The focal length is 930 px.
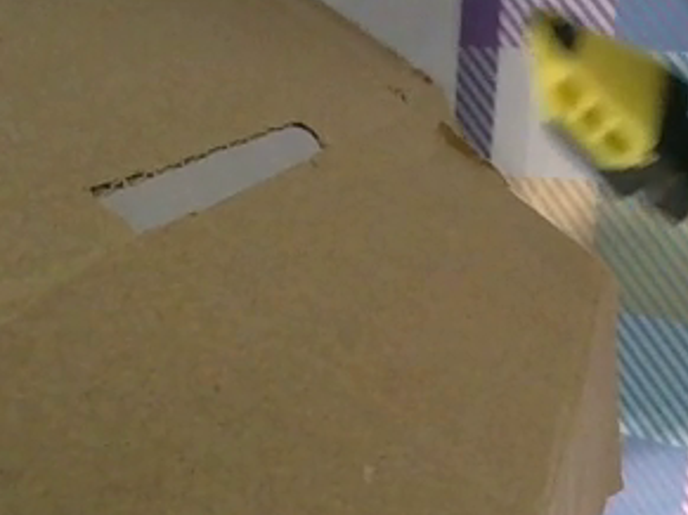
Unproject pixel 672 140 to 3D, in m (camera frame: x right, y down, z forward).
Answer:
(0.113, -0.041, 0.315)

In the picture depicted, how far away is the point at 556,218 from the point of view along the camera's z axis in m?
0.66

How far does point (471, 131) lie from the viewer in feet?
2.29

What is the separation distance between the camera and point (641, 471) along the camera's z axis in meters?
0.62

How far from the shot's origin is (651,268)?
612 mm

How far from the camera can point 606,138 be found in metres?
0.31

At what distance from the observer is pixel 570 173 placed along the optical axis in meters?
0.65

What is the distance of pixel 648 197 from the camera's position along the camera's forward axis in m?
0.32

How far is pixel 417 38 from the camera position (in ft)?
1.90
